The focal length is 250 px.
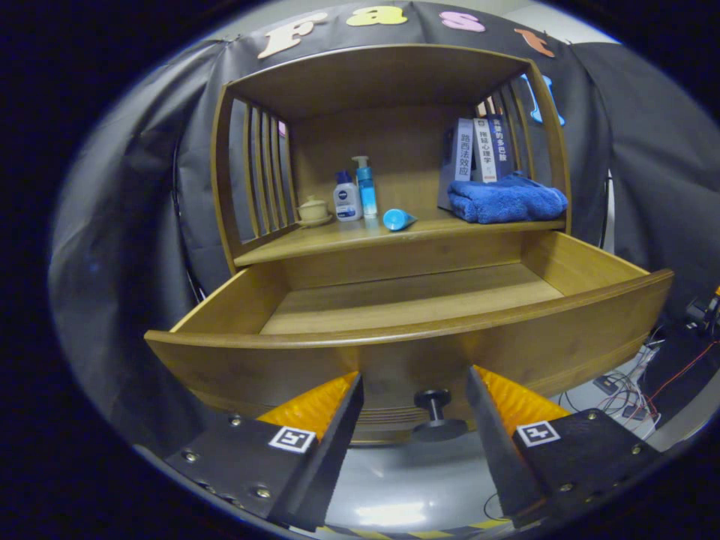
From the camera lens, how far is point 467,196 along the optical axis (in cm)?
33.9

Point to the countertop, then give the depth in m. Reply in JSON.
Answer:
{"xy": [349, 237], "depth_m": 0.363}

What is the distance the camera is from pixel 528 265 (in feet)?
1.323

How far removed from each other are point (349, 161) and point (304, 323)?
50.0 cm

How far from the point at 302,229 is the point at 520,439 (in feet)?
1.953

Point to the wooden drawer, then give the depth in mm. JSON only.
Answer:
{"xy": [408, 340], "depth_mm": 128}

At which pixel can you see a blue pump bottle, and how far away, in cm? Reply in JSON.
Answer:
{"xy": [365, 187], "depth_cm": 57.5}

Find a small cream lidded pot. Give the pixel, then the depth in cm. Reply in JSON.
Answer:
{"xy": [314, 211], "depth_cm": 58.5}

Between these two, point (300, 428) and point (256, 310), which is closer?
point (300, 428)

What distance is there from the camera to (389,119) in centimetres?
56.4

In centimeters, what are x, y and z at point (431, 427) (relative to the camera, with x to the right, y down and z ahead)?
(3.4, 10.1, 10.6)

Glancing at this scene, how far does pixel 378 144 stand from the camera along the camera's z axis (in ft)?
1.952

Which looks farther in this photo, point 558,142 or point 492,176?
point 492,176

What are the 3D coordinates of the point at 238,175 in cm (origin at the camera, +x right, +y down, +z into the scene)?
(-40.1, -33.5, 65.9)

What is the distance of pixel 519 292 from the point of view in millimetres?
334

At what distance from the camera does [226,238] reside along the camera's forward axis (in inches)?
13.50

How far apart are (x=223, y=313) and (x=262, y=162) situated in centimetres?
37.3

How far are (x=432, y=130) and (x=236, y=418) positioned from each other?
75.3 centimetres

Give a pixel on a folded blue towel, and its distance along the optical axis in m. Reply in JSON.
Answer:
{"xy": [505, 201], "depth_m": 0.294}

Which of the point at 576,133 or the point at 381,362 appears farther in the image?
the point at 576,133

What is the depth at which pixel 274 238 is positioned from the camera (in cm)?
50.0

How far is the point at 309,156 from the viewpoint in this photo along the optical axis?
24.45 inches
